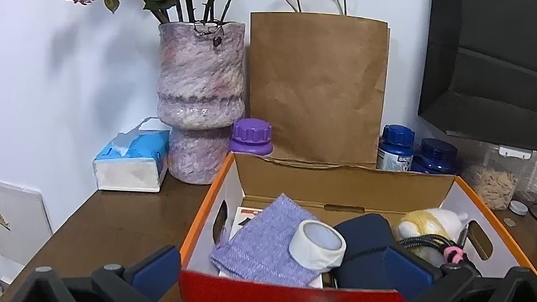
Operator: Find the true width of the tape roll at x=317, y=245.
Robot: Roughly 50 mm.
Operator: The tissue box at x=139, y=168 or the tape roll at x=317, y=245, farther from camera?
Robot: The tissue box.
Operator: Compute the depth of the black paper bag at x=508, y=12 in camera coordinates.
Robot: Roughly 335 mm.
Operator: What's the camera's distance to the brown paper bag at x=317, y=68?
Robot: Roughly 431 mm.
